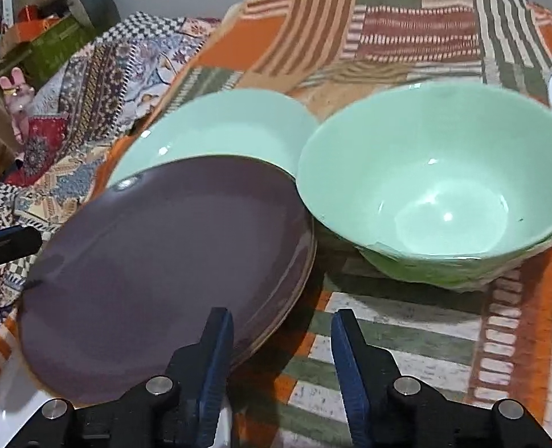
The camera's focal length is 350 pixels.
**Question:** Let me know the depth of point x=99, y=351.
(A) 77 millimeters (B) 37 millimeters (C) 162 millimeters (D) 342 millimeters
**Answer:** (C) 162 millimeters

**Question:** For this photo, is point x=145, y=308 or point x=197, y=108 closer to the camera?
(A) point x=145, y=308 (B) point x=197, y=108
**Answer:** (A) point x=145, y=308

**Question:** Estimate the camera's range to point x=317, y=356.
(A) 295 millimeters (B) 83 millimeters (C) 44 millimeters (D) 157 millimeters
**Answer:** (D) 157 millimeters

